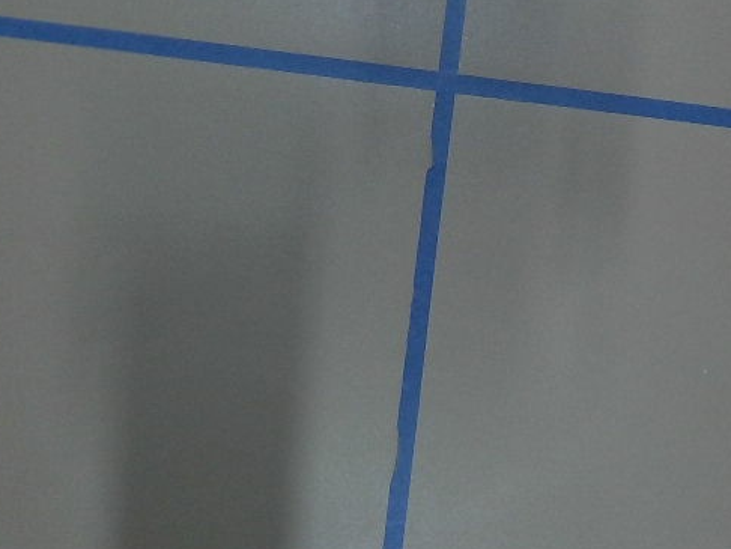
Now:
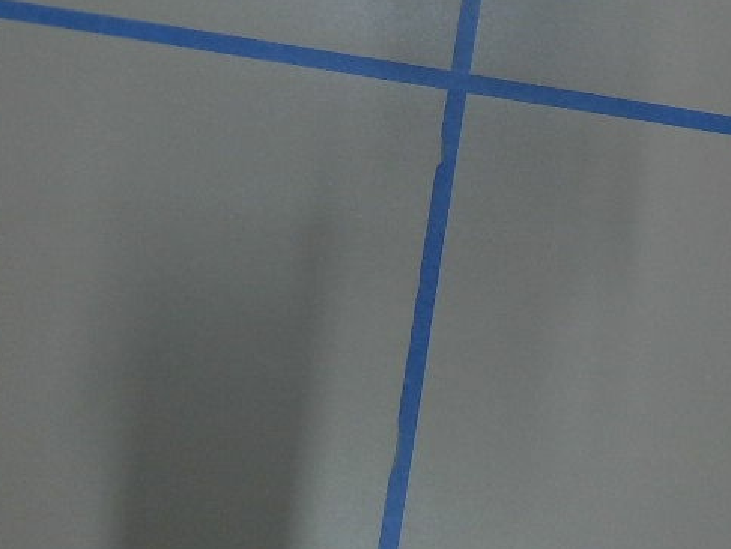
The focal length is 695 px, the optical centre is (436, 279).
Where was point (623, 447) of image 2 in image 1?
[622, 444]
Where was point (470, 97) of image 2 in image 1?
[458, 97]
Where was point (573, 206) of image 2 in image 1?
[566, 205]
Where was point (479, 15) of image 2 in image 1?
[465, 13]
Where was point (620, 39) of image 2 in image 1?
[609, 33]
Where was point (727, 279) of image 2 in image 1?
[722, 272]
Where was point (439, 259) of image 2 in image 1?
[433, 263]
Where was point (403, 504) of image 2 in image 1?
[406, 508]
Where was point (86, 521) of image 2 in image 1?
[92, 536]
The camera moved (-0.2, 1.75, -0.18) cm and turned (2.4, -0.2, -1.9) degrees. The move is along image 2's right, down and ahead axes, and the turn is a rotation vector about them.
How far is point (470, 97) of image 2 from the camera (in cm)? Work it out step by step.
Match in image 1: (458, 97)
Lens distortion: small
Without the rotation = (458, 97) rotated by (-2.4, 0.2, 1.9) degrees = (466, 129)
Parallax in y = 129 - 97 = 32 px
Pixels from centre = 129 - 279 = -150 px
Depth = (focal length * move down - pixels from centre * move ahead) / parallax = (695 * 1.75 - (-150) * (-0.18)) / 32 = (1216.25 - 27) / 32 = 1189.25 / 32 = 37.2 cm
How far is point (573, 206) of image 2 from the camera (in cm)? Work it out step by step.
Match in image 1: (566, 205)
Lens distortion: small
Without the rotation = (566, 205) rotated by (-2.4, 0.2, 1.9) degrees = (570, 239)
Parallax in y = 239 - 206 = 33 px
Pixels from centre = 239 - 279 = -40 px
Depth = (focal length * move down - pixels from centre * move ahead) / parallax = (695 * 1.75 - (-40) * (-0.18)) / 33 = (1216.25 - 7.2) / 33 = 1209.05 / 33 = 36.6 cm
